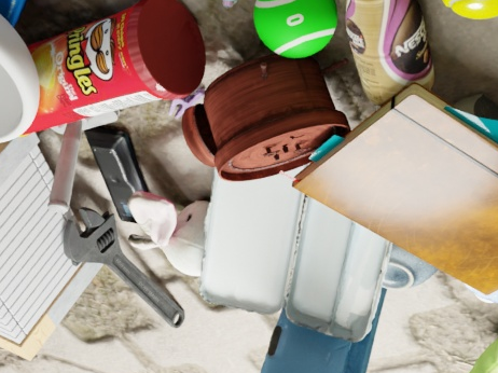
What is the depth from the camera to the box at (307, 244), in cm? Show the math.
Edge pixels: (204, 222), (384, 271)
Actual size across the line of sight: about 18.5 cm
Size in pixels = sqrt((384 - 204)^2 + (271 - 222)^2) = 187 px
Focal length: about 990 px
Depth = focal length * actual size / size in pixels = 990 * 18.5 / 187 = 97.9 cm
